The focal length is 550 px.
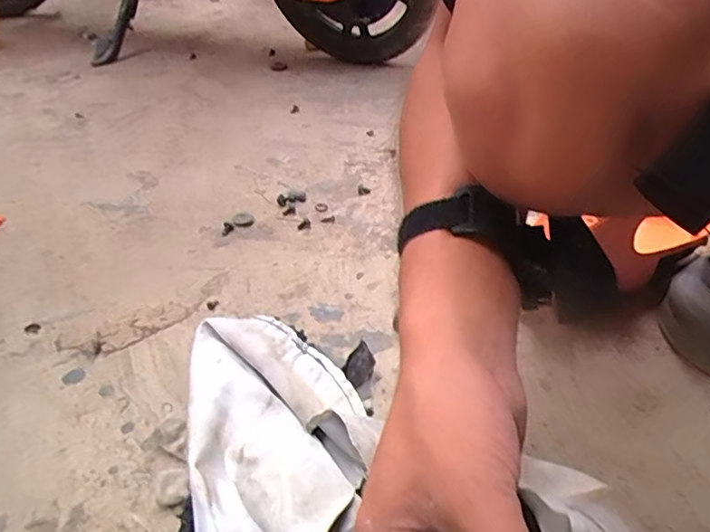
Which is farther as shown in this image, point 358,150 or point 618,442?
point 358,150

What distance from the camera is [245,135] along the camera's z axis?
869mm

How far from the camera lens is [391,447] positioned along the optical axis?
0.700 feet

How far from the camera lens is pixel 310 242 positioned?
0.62 meters

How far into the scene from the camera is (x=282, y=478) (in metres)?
0.34

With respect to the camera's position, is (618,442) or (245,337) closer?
(618,442)

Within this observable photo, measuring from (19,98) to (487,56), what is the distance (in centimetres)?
114.3

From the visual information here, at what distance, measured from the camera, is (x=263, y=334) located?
44.6 centimetres

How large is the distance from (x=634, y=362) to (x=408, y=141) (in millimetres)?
283

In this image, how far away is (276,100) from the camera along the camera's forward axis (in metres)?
0.99

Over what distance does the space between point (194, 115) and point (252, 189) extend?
31.4cm

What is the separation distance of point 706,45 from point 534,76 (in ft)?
0.21

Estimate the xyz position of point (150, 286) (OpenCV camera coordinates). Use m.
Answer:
(-0.205, 0.021, 0.561)

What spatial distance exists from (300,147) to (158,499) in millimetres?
577

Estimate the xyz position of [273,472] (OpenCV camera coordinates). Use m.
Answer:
(-0.051, 0.130, 0.347)

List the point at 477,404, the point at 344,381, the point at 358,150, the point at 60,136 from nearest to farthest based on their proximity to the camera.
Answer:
the point at 477,404
the point at 344,381
the point at 358,150
the point at 60,136

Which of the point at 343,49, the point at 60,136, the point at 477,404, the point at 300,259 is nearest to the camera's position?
the point at 477,404

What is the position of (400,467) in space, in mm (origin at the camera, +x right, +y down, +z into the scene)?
(17, 76, 204)

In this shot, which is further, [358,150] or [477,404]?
[358,150]

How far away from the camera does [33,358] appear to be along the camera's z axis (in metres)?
0.48

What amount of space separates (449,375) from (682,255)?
14.91 inches

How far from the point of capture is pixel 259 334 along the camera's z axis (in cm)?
44.5

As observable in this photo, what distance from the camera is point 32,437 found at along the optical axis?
420 mm
